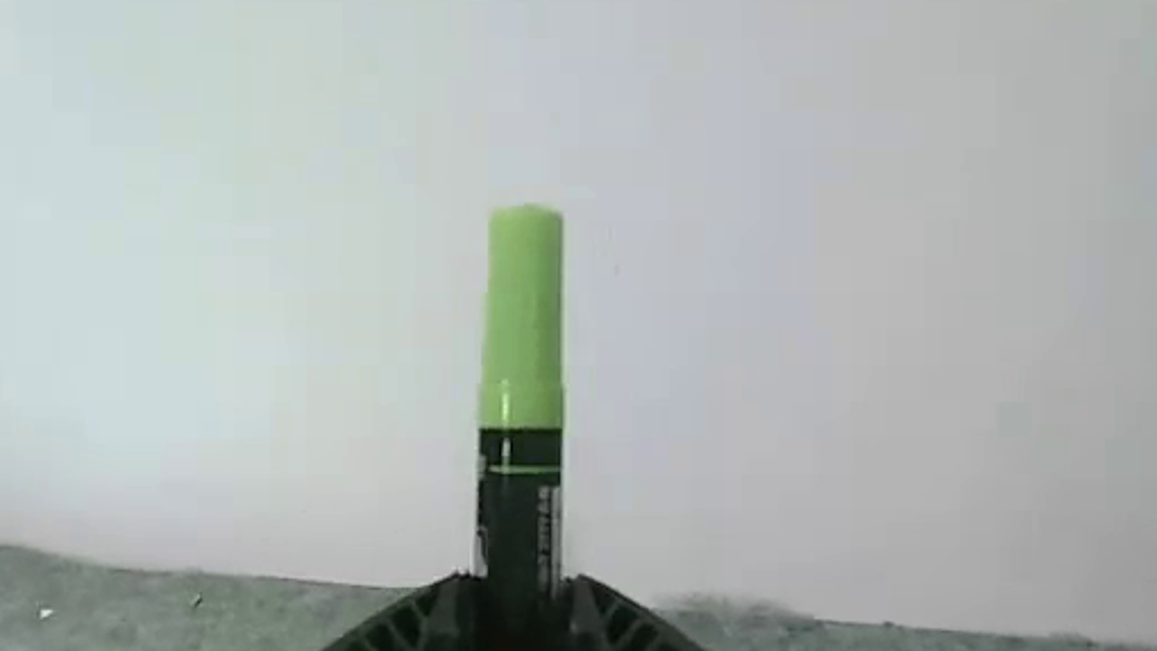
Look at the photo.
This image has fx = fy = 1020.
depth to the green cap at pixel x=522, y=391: 5.1 inches
